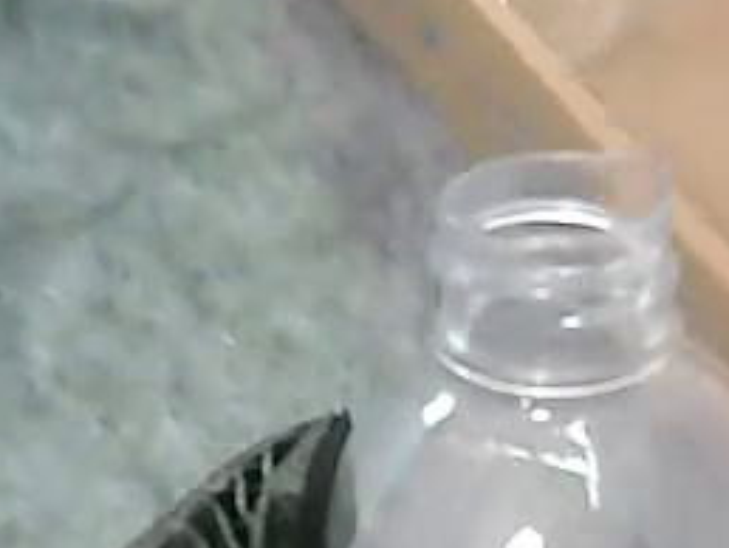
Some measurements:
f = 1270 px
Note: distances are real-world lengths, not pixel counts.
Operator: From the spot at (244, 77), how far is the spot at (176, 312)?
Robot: roughly 5.8 cm
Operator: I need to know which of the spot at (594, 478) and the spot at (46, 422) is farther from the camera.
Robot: the spot at (46, 422)
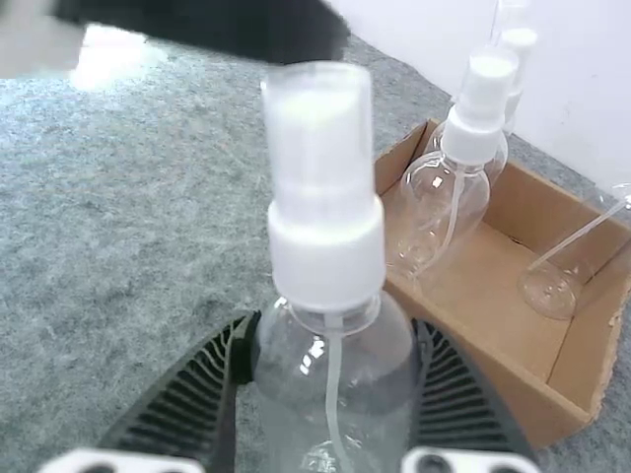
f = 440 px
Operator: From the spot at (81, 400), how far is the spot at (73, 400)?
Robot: roughly 0.4 cm
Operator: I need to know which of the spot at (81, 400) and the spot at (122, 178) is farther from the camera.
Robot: the spot at (122, 178)
